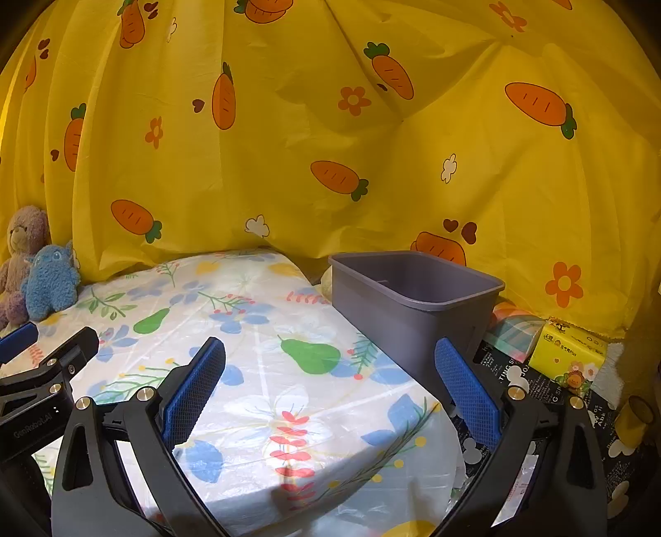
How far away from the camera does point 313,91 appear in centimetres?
52.6

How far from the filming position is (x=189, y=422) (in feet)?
0.22

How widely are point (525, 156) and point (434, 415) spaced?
18.09 inches

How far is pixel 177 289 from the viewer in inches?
18.39

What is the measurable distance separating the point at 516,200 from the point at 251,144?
1.903 ft

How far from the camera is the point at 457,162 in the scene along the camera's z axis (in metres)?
0.47

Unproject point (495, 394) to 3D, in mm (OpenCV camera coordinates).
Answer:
(56, 41, 64)

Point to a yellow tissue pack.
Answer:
(569, 355)

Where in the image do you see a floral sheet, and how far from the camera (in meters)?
[267, 372], 0.276 meters

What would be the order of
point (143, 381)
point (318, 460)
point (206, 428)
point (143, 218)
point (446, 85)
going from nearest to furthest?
point (318, 460) → point (206, 428) → point (143, 381) → point (446, 85) → point (143, 218)

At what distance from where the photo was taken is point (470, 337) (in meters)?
0.34

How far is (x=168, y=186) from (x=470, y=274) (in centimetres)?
67.3

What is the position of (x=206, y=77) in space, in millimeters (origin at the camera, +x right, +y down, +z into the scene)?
(-257, -404, 375)

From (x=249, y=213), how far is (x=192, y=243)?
175 millimetres

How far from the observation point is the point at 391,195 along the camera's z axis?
0.67 m

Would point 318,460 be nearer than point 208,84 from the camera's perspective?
Yes

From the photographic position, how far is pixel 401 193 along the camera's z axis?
2.135 feet

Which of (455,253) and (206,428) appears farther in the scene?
(455,253)

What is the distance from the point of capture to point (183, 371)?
7.7 cm

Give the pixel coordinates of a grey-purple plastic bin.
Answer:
(418,297)
